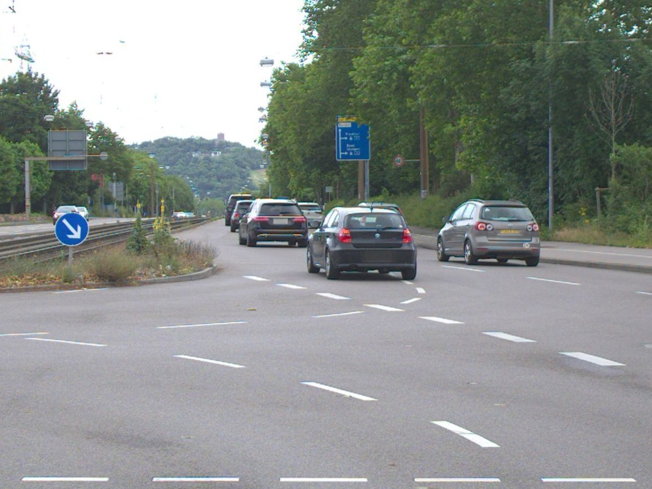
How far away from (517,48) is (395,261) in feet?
107

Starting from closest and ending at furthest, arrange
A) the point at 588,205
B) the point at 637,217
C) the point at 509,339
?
the point at 509,339
the point at 637,217
the point at 588,205

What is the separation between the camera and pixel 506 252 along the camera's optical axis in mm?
45113

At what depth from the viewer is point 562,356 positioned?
64.1 ft

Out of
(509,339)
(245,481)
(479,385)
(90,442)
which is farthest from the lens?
(509,339)

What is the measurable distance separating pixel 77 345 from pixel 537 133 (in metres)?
48.9

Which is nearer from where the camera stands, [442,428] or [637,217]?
[442,428]

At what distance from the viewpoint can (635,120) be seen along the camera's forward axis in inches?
2509

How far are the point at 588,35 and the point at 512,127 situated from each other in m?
8.06

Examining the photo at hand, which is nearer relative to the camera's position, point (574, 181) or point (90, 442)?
point (90, 442)

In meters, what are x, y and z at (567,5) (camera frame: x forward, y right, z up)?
(66.12, 8.27, 8.12)

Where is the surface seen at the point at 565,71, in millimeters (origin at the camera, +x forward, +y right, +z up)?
(62645, 7779, 5579)

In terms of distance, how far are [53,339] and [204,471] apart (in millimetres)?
10318

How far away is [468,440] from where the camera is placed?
502 inches

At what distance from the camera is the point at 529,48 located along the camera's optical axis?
220 ft

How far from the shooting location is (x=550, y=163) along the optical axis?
6870 centimetres

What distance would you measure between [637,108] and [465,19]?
8.78 meters

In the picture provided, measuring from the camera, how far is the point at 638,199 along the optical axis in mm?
58487

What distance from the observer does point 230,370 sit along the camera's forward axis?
1793 cm

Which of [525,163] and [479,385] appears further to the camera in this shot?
[525,163]

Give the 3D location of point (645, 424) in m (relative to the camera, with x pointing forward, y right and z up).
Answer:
(13.81, 2.29, -1.28)

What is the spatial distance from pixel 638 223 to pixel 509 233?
12759mm

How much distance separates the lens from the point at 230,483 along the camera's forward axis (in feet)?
35.5
